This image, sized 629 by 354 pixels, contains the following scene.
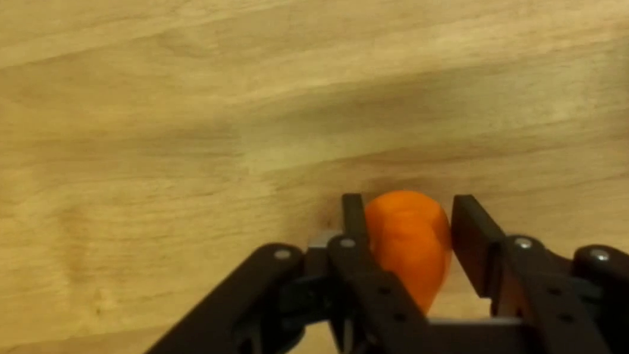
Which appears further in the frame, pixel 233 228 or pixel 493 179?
pixel 233 228

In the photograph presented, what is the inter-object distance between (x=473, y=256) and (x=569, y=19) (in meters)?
0.123

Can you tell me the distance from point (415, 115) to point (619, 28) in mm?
96

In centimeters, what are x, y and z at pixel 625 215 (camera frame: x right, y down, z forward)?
(15.1, 1.9, 20.7)

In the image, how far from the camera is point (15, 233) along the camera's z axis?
0.247 metres

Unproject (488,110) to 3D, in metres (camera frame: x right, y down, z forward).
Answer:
(0.082, -0.031, 0.203)

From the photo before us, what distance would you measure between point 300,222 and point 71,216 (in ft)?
0.410

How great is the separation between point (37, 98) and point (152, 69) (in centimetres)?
6.4

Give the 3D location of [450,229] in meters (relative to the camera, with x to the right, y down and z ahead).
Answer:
(0.053, 0.021, 0.169)

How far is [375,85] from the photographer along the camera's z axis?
207mm

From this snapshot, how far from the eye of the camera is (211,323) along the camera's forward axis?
0.093 metres

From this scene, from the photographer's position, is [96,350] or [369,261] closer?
[369,261]

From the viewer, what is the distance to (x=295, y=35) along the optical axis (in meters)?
0.206

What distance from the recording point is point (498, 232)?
0.133 m

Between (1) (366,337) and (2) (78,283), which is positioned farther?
(2) (78,283)

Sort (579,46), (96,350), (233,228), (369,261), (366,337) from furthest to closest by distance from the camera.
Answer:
1. (96,350)
2. (233,228)
3. (579,46)
4. (369,261)
5. (366,337)

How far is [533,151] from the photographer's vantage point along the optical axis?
20.5 centimetres

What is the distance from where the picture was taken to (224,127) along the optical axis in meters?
0.220

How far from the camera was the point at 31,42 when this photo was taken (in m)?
0.222

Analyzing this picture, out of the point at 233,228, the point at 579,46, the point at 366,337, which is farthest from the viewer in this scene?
the point at 233,228

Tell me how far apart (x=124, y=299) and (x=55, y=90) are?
0.118m

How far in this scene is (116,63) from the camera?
219mm

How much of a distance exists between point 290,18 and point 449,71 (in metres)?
0.078
